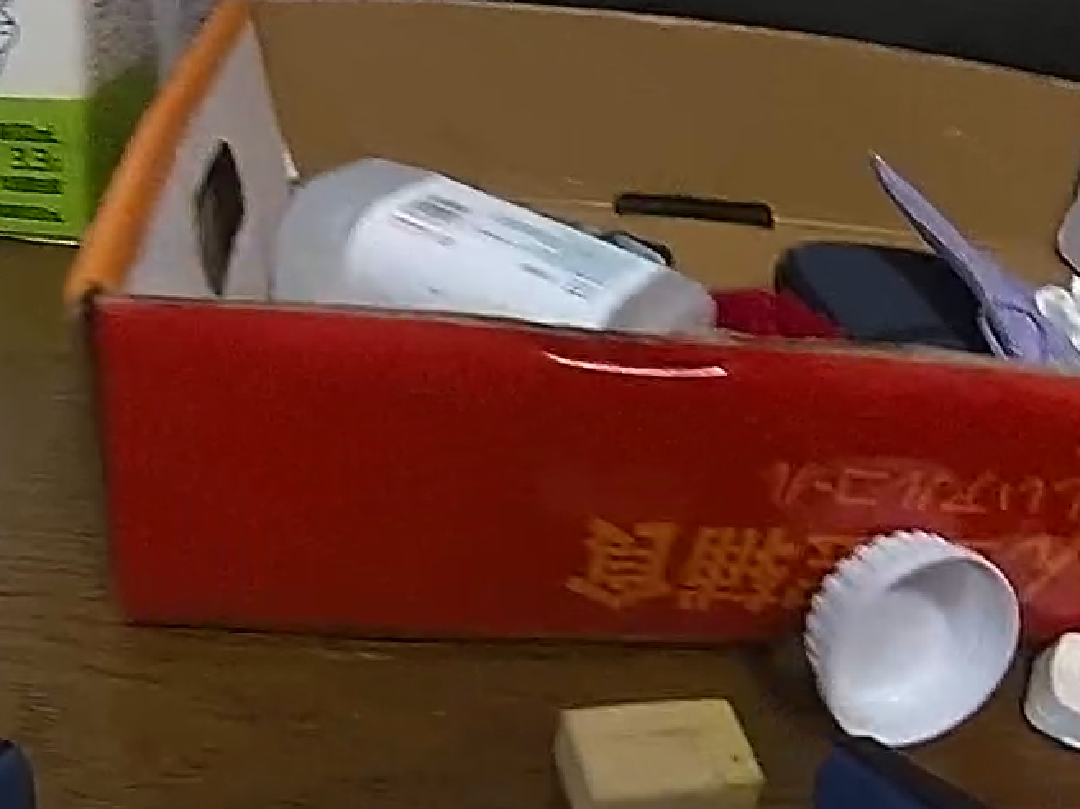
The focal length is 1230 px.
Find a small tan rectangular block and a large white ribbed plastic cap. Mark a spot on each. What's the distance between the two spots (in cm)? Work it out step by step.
Small tan rectangular block: at (660, 770), depth ≈ 19.9 cm
Large white ribbed plastic cap: at (915, 639), depth ≈ 21.6 cm
Offset in the image plane ≈ 5.5 cm
Depth offset = 21.6 - 19.9 = 1.7 cm
Total distance = √(offset in the image plane² + depth offset²) = √(5.5² + 1.7²) = 5.8 cm
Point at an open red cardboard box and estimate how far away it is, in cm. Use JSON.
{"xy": [439, 483], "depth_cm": 21.1}
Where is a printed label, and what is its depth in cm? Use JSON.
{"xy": [471, 261], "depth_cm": 23.1}
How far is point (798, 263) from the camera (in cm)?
34.2
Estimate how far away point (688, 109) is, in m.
0.405
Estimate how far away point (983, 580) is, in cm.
21.1
